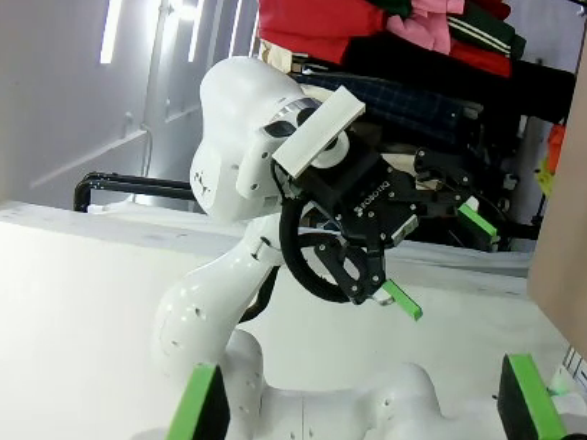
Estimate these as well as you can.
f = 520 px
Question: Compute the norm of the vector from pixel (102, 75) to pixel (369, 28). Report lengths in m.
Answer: 2.0 meters.

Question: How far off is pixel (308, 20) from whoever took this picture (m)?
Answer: 1.7 meters.

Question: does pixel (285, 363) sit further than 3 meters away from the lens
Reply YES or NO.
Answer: NO.

